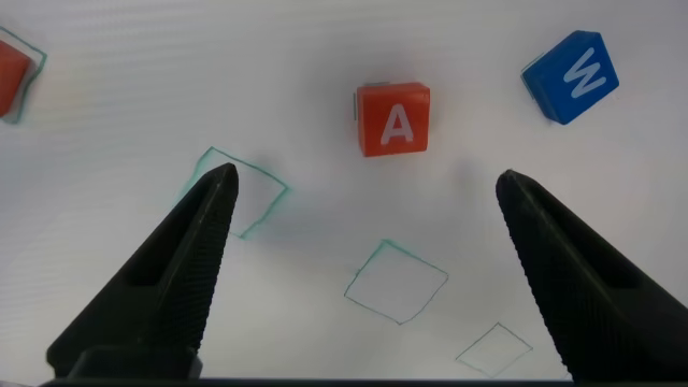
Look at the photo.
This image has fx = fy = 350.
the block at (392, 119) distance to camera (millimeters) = 152
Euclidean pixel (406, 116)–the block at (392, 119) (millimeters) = 6
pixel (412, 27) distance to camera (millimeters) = 150
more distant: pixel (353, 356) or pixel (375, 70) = pixel (353, 356)
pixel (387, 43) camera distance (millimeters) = 152
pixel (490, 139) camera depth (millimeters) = 181
